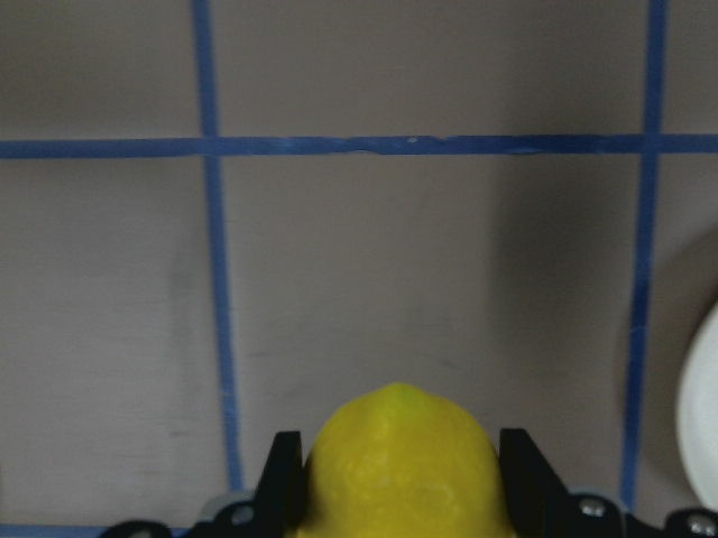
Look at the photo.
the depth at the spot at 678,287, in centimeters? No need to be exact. 29 cm, roughly.
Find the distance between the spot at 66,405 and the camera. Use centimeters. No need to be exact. Depth: 32 cm.
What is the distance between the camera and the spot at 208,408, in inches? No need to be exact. It's 12 in away.
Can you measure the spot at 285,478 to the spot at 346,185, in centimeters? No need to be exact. 19 cm or so.
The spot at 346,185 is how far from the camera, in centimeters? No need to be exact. Depth: 29 cm.
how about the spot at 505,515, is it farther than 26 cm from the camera No.
